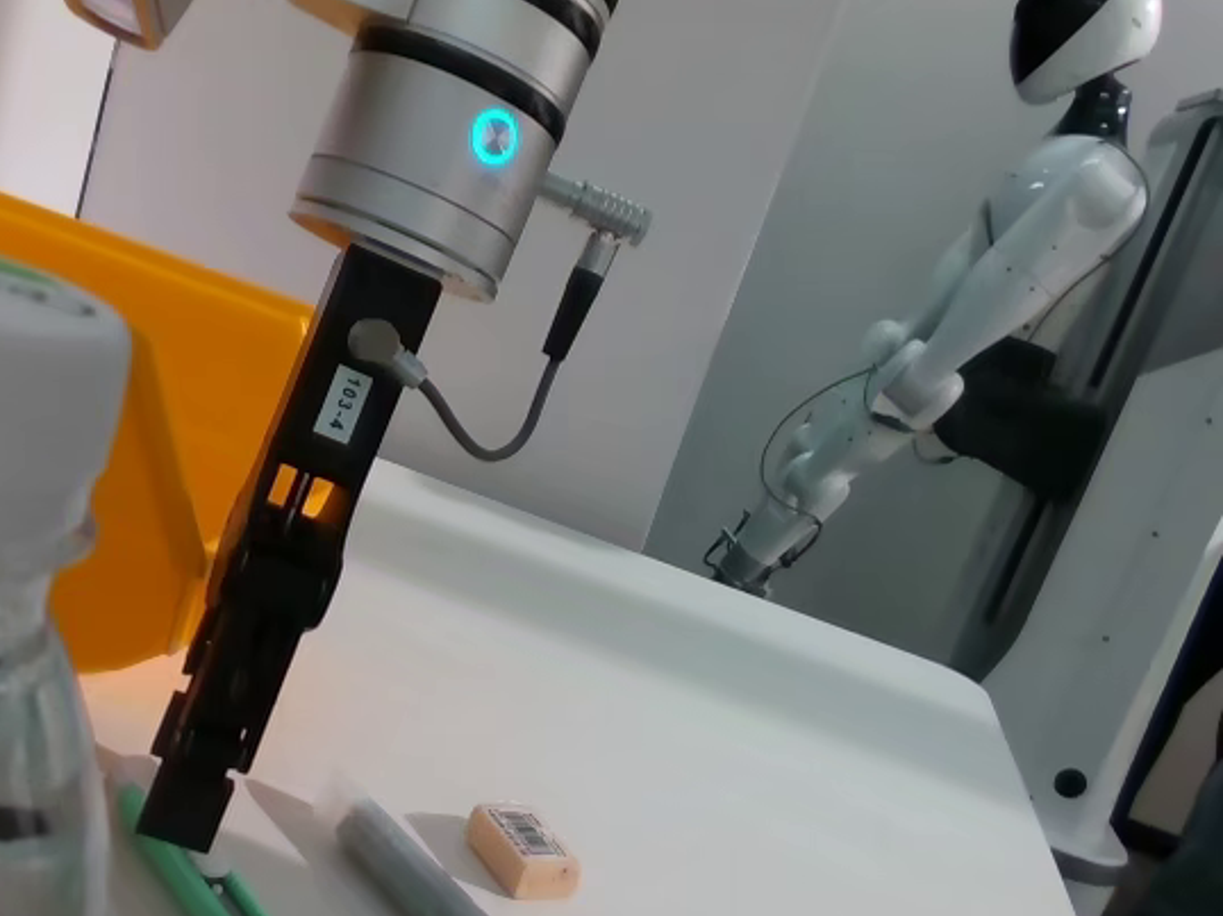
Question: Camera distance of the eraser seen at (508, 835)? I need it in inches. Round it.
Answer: 16

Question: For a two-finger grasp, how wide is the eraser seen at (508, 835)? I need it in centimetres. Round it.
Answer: 2

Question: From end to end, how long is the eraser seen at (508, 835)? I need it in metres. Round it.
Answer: 0.04

